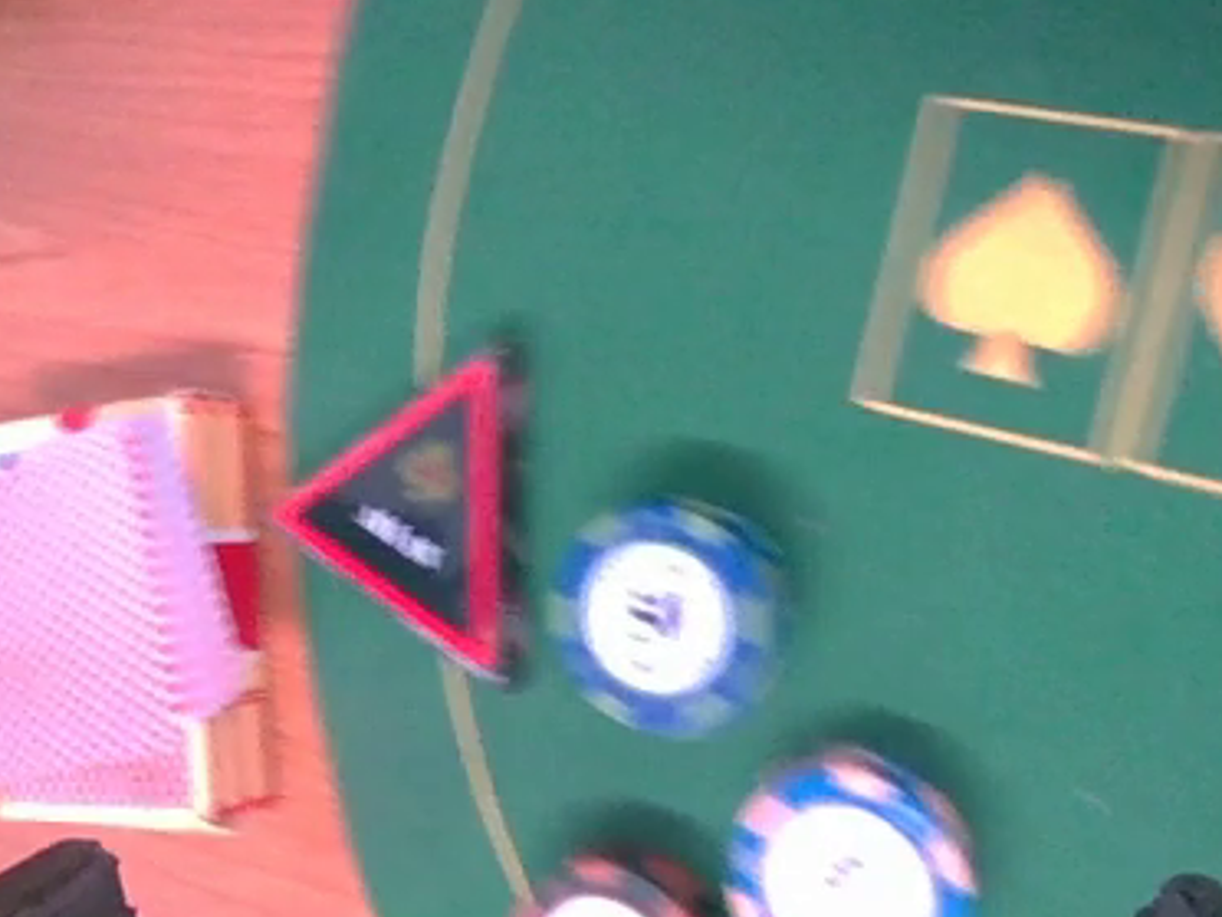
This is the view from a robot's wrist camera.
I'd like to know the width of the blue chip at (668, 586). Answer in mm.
43
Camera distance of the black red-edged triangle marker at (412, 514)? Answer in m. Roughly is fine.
0.26
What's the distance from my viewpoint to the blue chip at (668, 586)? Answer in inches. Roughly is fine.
9
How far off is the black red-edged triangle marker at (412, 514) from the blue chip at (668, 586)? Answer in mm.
59
